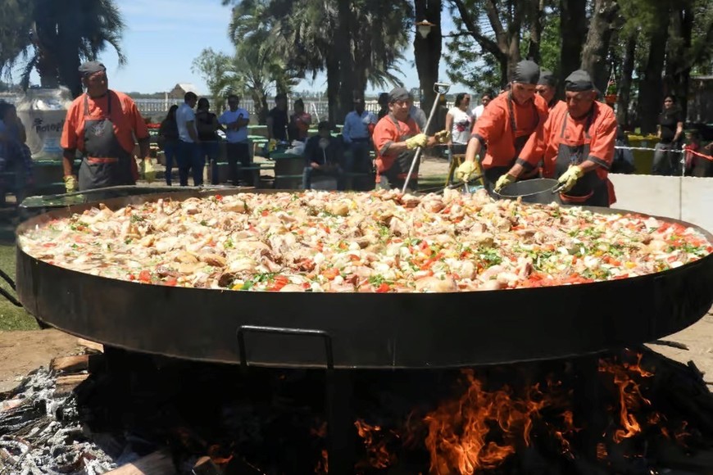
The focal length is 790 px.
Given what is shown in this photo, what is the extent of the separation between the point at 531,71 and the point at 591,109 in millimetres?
609

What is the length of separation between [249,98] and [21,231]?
168 ft

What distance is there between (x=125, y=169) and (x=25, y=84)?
25.4m

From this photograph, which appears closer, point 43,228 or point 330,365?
point 330,365

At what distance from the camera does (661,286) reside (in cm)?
273

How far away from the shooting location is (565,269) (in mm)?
3021

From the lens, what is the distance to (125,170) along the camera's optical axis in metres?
7.19

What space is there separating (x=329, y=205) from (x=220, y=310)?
1889 millimetres

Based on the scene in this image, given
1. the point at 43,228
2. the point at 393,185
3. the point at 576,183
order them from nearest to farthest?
the point at 43,228 → the point at 576,183 → the point at 393,185

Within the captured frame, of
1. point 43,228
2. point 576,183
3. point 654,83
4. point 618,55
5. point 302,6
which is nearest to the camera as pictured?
point 43,228

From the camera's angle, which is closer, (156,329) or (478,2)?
(156,329)

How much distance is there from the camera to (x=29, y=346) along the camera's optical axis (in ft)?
18.6

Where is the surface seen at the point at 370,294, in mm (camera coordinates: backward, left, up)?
(-2404, -41, -172)

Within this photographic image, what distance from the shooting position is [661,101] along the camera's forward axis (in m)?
26.9

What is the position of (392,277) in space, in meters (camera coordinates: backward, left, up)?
(-2.81, -0.13, -0.14)

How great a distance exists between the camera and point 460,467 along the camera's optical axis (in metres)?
3.04

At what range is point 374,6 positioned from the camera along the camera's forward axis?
95.6 ft

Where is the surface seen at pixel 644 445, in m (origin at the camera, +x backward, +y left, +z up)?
(-3.56, -1.29, -0.93)

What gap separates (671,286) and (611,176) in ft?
26.2

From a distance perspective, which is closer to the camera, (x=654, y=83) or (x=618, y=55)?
(x=654, y=83)

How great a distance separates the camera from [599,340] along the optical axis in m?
2.59

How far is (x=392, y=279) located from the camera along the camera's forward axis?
9.16ft

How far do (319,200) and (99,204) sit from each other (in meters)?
1.25
